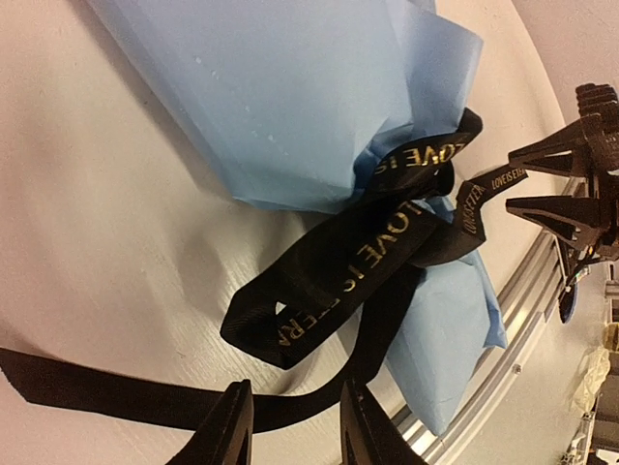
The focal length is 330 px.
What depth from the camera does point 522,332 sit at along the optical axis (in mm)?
292

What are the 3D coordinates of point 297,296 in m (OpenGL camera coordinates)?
(-0.001, -0.026, -0.120)

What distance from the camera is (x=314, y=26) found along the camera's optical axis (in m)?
0.109

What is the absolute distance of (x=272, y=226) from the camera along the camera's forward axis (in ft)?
0.611

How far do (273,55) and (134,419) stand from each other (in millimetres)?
186

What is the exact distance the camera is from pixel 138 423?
14.2 cm

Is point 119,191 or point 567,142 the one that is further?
point 567,142

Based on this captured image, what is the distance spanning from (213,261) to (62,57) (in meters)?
0.148

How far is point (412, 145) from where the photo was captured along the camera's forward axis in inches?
5.66

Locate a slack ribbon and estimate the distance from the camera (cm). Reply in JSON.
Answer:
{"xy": [348, 262], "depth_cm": 13.1}

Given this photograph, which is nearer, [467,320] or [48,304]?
[48,304]

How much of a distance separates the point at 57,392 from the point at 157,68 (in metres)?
0.164

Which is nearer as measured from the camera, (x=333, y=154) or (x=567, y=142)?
(x=333, y=154)

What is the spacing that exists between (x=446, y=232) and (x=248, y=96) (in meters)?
0.099

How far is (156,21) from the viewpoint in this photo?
97 mm

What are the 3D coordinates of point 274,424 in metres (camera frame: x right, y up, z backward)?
(-0.016, -0.117, -0.171)

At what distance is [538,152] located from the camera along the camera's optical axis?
0.729ft

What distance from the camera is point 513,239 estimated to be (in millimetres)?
307
